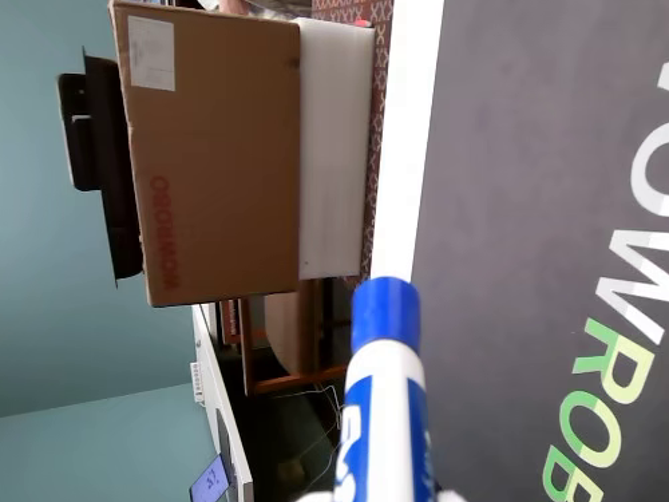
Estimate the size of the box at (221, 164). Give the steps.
True span ≈ 39.6 cm
Edge pixels: (203, 12), (238, 298)
Apparent span = √((238 − 203)² + (298 − 12)²) = 288 px
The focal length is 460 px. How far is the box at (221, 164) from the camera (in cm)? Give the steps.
Depth = focal length × true span / apparent span = 460 × 39.6 / 288 = 63.2 cm
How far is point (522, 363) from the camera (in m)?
0.28
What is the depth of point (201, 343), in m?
2.49
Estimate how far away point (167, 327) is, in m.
2.85
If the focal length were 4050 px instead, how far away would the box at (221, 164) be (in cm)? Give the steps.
Depth = focal length × true span / apparent span = 4050 × 39.6 / 288 = 556.9 cm
